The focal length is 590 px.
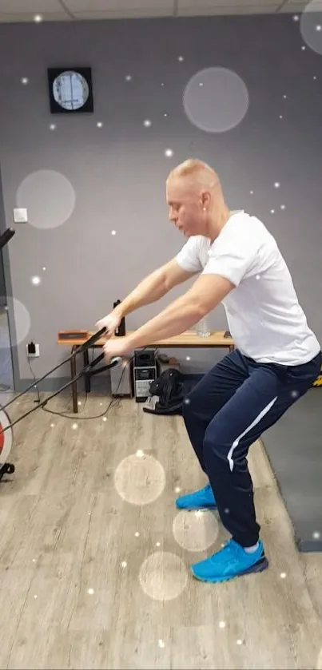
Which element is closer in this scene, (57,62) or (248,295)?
(248,295)

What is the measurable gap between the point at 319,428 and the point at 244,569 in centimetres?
131

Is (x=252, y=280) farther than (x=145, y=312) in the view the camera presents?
No

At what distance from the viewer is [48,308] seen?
13.0 feet

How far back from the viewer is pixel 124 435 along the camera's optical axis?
3.28 m

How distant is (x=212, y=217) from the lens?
1.91 metres

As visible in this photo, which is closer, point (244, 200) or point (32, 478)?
point (32, 478)

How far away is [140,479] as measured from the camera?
2.76m

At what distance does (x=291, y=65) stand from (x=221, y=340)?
5.70 feet

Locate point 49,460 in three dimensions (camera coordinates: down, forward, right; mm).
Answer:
(634, 2996, -561)

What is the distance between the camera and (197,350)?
405 cm

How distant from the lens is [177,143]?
3.74m

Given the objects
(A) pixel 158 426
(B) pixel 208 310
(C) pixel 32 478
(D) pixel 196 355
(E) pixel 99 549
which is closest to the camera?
(B) pixel 208 310

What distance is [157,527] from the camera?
236cm

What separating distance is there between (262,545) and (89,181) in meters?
2.53

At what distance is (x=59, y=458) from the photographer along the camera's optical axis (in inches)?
119

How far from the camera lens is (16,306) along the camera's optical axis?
395cm

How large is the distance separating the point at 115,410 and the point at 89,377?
40cm

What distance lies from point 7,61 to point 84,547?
2901 millimetres

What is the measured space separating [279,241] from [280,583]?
7.89ft

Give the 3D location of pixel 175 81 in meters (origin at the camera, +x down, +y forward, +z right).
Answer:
(-1.57, 3.65, 0.09)

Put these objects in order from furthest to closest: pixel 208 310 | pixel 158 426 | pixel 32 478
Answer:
1. pixel 158 426
2. pixel 32 478
3. pixel 208 310

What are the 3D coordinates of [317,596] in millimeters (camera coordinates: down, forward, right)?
(857, 1938, 512)
